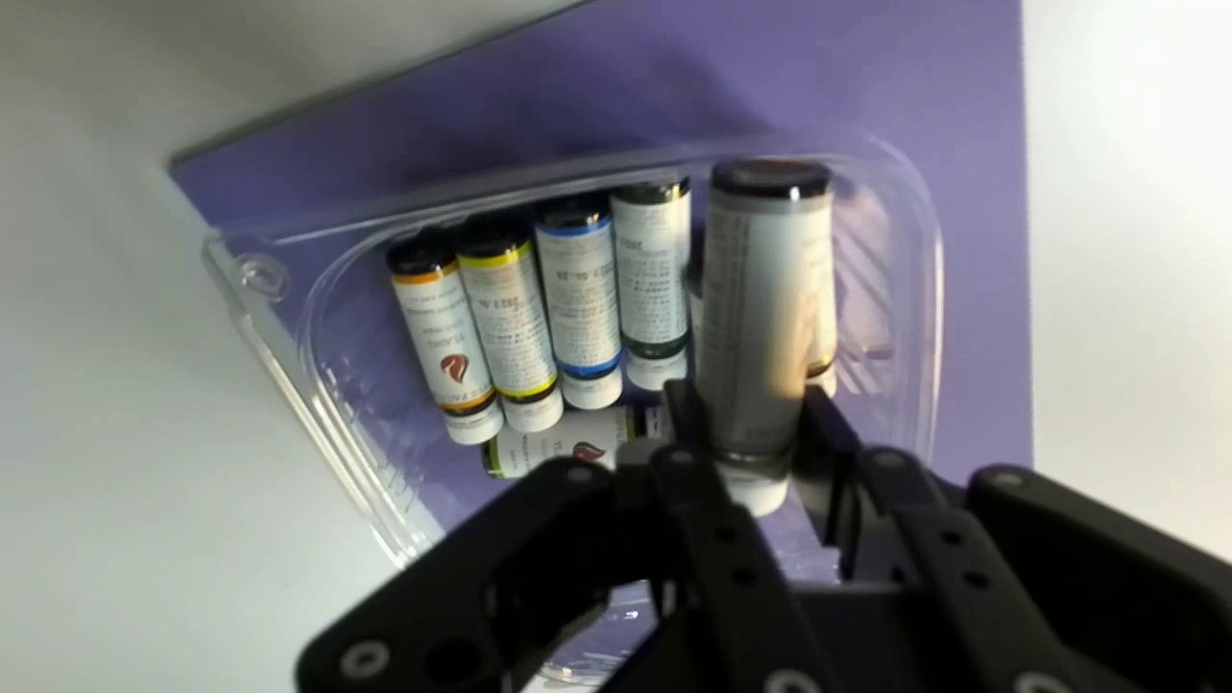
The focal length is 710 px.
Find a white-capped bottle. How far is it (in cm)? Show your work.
Location: (756, 318)
Endpoints: (703, 331), (813, 339)
Span in the image = sqrt((813 - 703)^2 + (339 - 331)^2) = 110 px
Real span: about 2.4 cm
Distance from the camera = focal length * real span / span in the image = 710 * 2.4 / 110 = 15.5 cm
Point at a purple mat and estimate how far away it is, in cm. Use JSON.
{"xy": [982, 249], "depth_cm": 24.0}
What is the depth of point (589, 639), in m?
0.384
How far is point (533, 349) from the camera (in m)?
0.244
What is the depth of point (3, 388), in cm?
29.3
